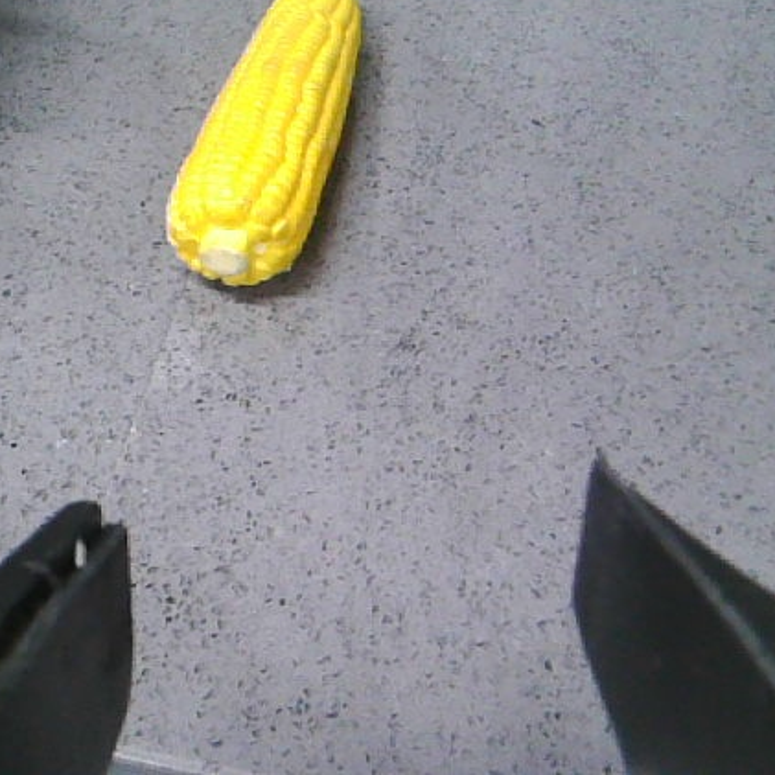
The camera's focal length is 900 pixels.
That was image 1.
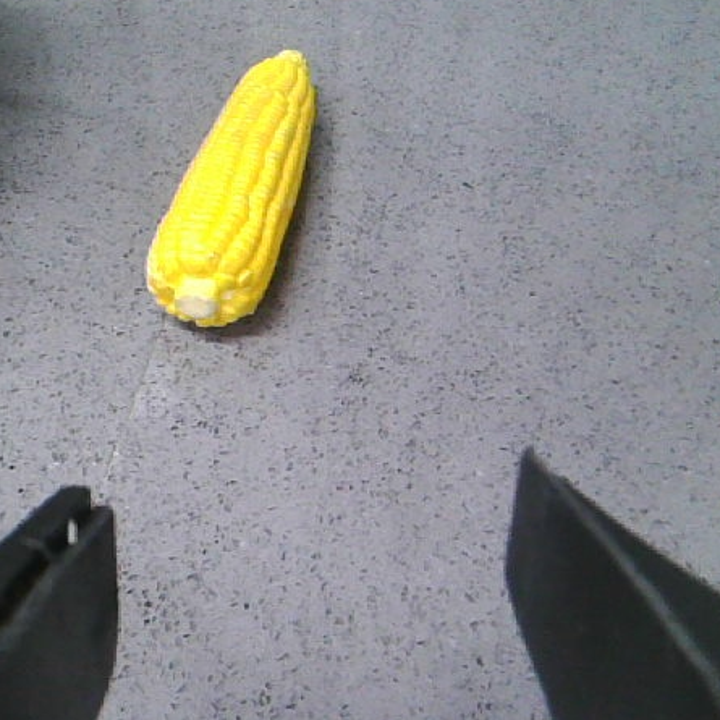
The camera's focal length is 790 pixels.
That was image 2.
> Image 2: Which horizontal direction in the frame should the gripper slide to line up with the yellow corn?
left
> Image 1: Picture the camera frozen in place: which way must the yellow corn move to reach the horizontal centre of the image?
right
